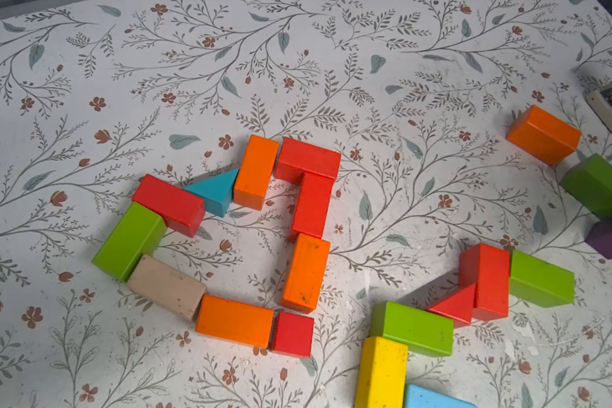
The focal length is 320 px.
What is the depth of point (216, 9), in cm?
40.4
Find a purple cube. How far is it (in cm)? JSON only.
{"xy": [606, 237], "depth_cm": 32.9}
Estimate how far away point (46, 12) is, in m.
0.38
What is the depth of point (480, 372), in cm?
29.5
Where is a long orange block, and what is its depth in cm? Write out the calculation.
Location: (254, 177)
Opposite edges: (246, 206), (264, 138)
Apparent size = √((264 − 246)² + (206 − 138)²) = 70 px
Real size ≈ 6.4 cm
Distance = focal length × real size / apparent size = 320 × 6.4 / 70 = 29.3 cm
